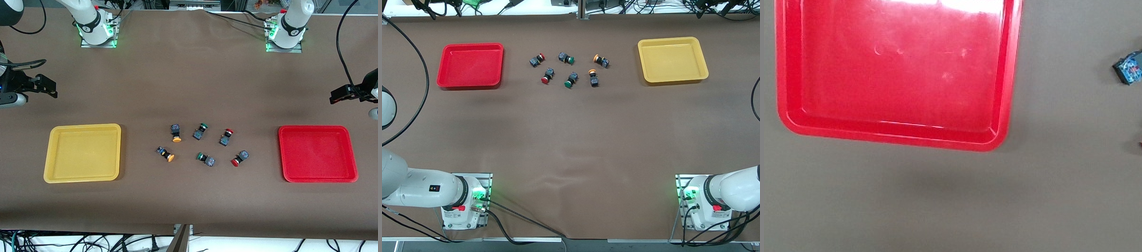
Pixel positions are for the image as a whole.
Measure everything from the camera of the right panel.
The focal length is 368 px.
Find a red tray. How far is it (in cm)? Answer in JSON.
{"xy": [896, 43], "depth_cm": 53.0}
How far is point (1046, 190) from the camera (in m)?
0.58
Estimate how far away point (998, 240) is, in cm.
60.4
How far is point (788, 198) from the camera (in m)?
0.58
